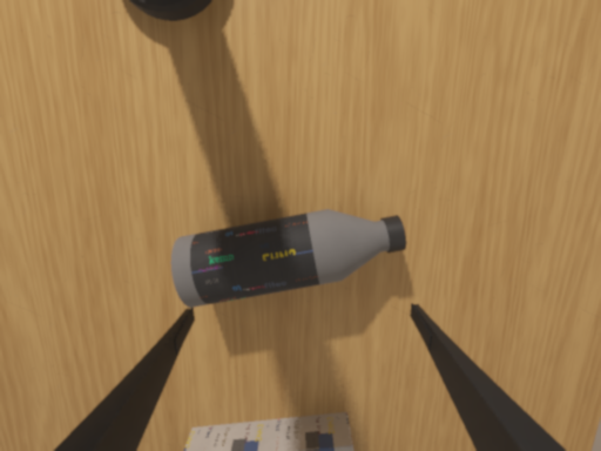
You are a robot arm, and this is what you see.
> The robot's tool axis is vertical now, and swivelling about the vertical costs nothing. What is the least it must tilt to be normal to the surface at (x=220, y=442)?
approximately 90°
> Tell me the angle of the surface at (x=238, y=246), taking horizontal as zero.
approximately 41°
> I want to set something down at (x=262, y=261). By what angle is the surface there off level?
approximately 13°
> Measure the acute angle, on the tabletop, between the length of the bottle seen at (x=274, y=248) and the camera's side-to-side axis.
approximately 11°
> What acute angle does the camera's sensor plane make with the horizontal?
approximately 13°
